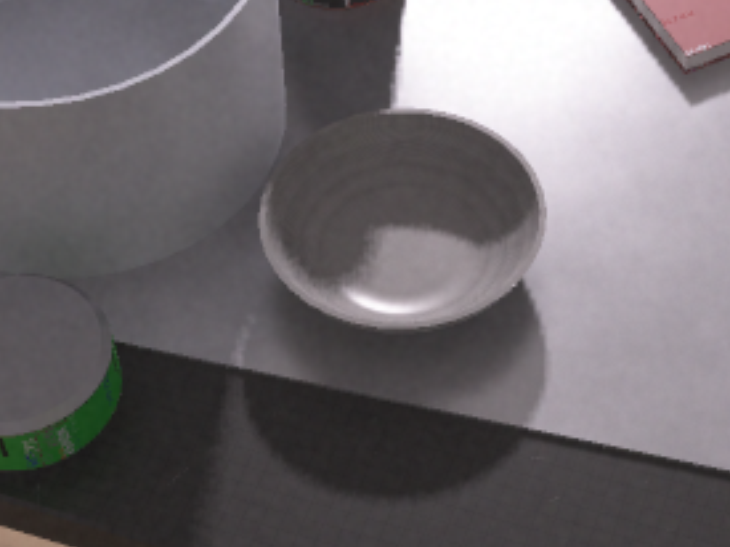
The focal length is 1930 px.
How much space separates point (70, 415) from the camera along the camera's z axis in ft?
2.618

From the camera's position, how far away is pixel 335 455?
0.818 metres

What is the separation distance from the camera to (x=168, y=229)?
34.42 inches

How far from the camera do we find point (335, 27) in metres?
0.975

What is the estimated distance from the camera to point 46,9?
0.986 meters

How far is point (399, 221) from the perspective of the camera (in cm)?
88.9

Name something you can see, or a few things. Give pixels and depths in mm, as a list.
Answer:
- pot (43, 6): 988 mm
- bowl (402, 219): 890 mm

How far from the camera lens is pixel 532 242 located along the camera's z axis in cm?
84.9

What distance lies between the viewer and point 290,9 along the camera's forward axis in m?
0.985
